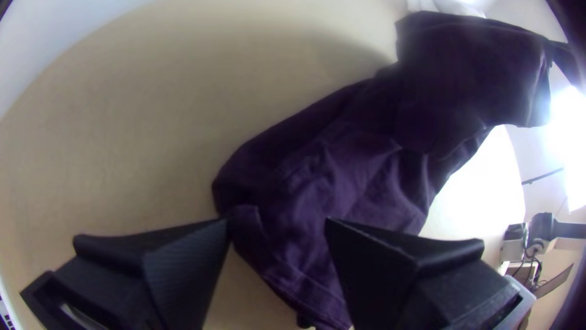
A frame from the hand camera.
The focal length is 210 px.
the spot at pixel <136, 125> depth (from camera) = 0.16 m.
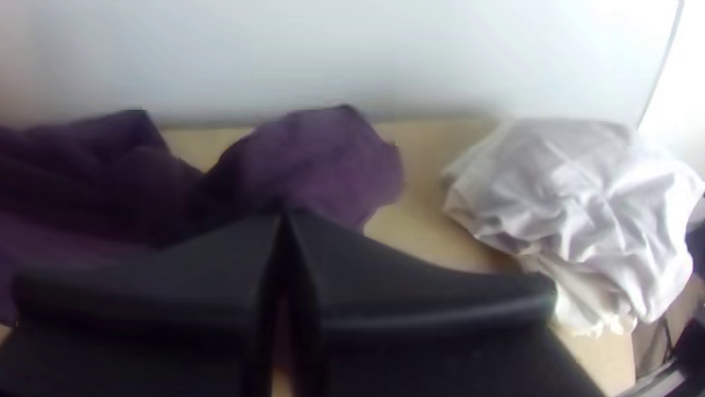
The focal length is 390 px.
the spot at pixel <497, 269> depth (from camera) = 0.44 m.
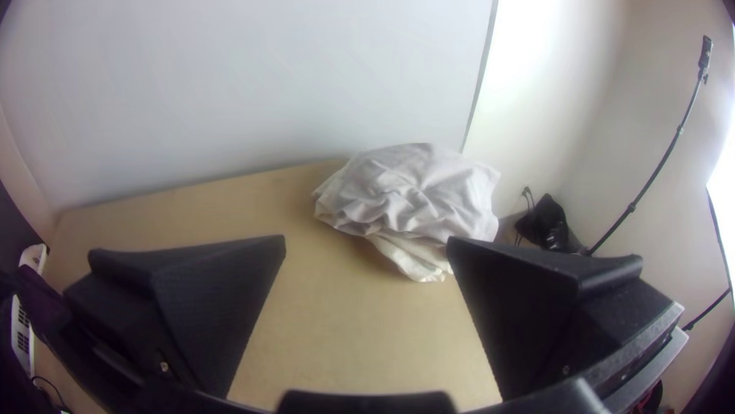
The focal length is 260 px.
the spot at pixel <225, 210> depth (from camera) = 0.51 m.
